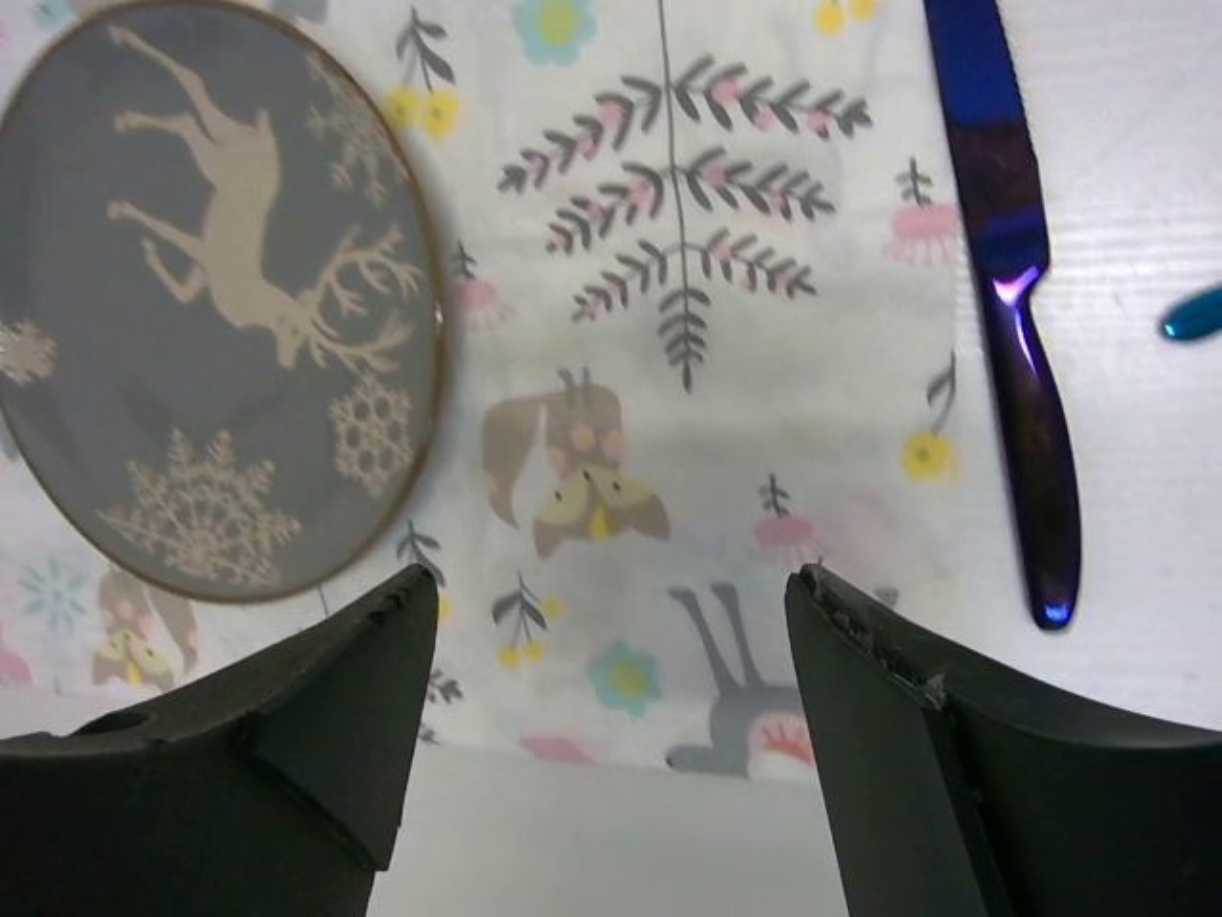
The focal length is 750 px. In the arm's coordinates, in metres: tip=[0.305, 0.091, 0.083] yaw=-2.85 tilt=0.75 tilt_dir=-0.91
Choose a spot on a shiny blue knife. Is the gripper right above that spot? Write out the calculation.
Shiny blue knife: pixel (982, 104)
Going straight down, the gripper lands at: (709, 493)
Error right in the image ≈ 0.073 m
Error up in the image ≈ 0.108 m
Image right, in the arm's axes = (cos(yaw), sin(yaw)) = (cos(-2.85), sin(-2.85)) = (-0.958, -0.287)
Image up, in the arm's axes = (-sin(yaw), cos(yaw)) = (0.287, -0.958)
Move = error right × image right + error up × image up = 0.073 × (-0.958, -0.287) + 0.108 × (0.287, -0.958) = (-0.039, -0.124) m
New position = tip + move = (0.305, 0.091) + (-0.039, -0.124) = (0.266, -0.033) m
Length of the move = √((-0.039)² + (-0.124)²) = 0.130 m
Lined up (within 0.02 m)? 0.130 ≥ 0.02, so no
